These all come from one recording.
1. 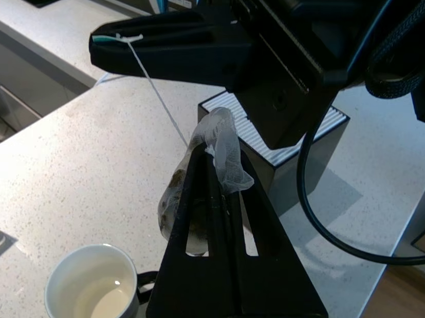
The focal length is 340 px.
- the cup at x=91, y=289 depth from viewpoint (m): 0.352
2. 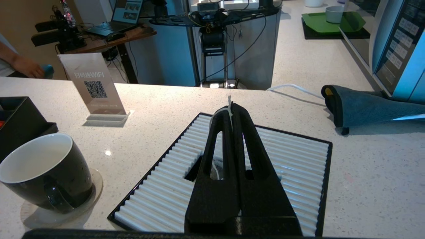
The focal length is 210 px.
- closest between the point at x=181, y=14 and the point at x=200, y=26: point at x=200, y=26
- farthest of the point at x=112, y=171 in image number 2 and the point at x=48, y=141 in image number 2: point at x=112, y=171 in image number 2
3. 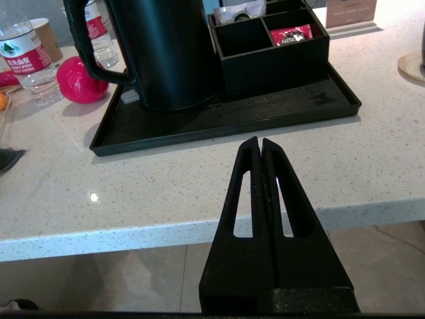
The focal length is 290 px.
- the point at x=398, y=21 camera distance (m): 0.548
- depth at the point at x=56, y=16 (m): 0.848
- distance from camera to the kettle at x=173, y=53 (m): 0.394
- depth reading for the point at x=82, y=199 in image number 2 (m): 0.328
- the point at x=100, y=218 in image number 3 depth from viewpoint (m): 0.323
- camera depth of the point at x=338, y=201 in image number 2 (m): 0.298
